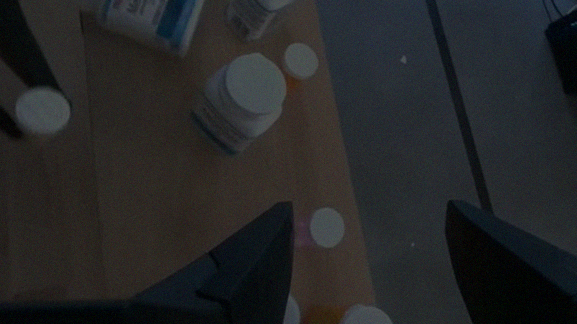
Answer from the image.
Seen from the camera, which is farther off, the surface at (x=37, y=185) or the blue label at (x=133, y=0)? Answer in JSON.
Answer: {"result": "surface at (x=37, y=185)"}
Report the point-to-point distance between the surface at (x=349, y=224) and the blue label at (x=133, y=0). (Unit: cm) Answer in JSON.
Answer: {"result_cm": 23.3}
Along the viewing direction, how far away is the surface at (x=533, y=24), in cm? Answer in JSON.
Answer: {"result_cm": 231.2}
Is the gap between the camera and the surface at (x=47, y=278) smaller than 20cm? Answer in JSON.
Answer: {"result": false}
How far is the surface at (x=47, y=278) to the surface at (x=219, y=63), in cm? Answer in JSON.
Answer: {"result_cm": 25.0}
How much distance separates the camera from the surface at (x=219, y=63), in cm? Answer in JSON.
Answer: {"result_cm": 33.4}
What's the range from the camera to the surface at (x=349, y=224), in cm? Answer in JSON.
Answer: {"result_cm": 34.6}
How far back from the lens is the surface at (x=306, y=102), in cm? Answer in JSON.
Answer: {"result_cm": 35.8}
